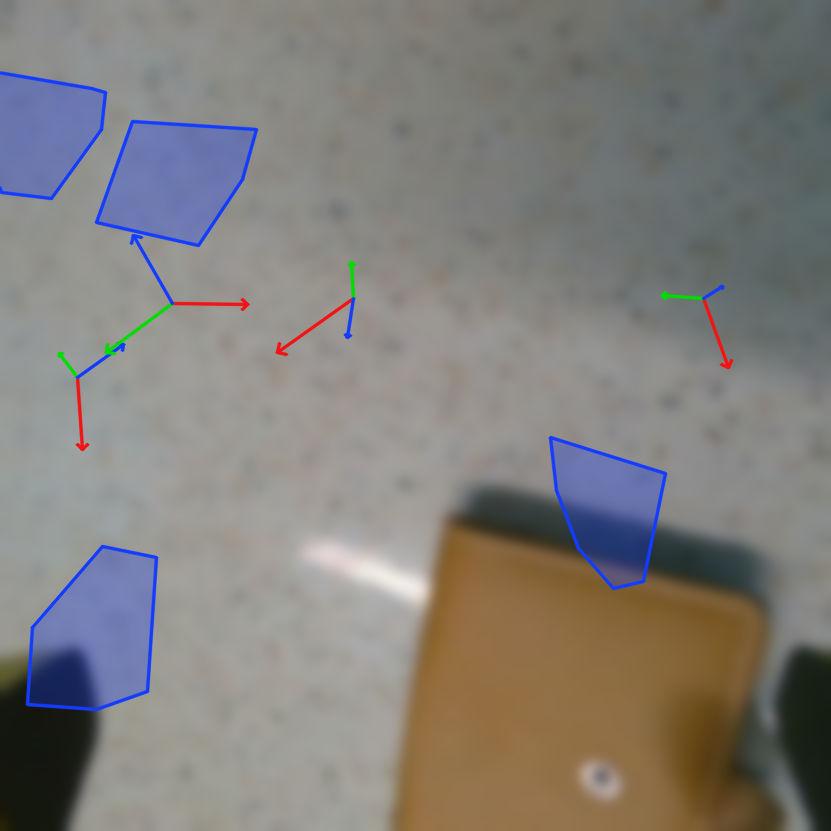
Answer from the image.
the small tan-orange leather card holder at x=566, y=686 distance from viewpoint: 0.165m
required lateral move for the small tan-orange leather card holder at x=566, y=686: right
